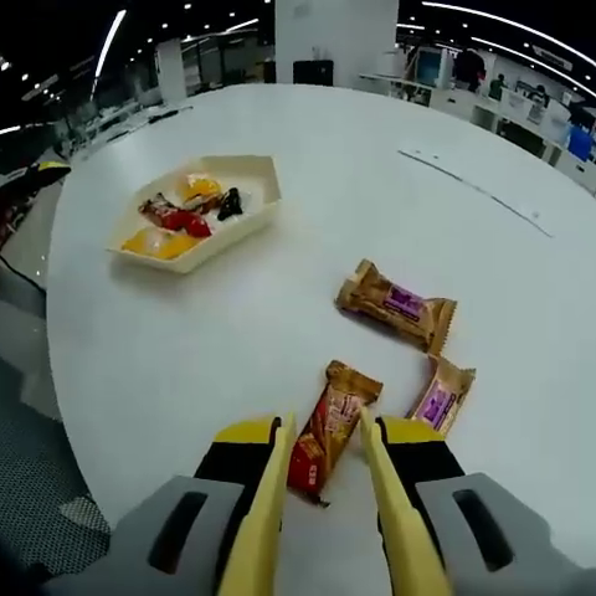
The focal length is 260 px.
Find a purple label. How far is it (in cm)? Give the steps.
Position in the image: (402, 301)
Edge pixels: (388, 294), (420, 310)
Apparent size = √((420 - 388)² + (310 - 294)²) = 36 px
True size ≈ 2.5 cm
Depth = focal length × true size / apparent size = 260 × 2.5 / 36 = 18.1 cm
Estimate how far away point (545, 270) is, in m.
0.238
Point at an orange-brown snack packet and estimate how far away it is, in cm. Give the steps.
Position in the image: (419, 319)
Edge pixels: (344, 281), (447, 330)
Apparent size = √((447 - 344)² + (330 - 281)²) = 114 px
True size ≈ 8.3 cm
Depth = focal length × true size / apparent size = 260 × 8.3 / 114 = 18.9 cm
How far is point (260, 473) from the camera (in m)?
0.065
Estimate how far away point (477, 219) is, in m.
0.284
